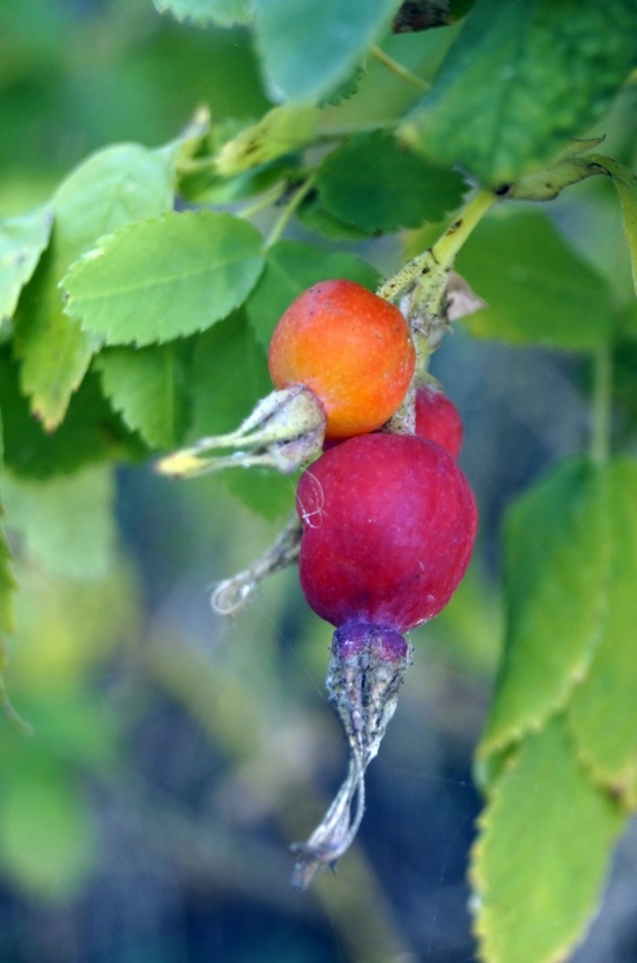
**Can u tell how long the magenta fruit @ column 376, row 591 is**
0.032 m

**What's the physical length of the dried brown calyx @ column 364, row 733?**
0.019 m

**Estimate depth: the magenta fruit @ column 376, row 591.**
0.104 m

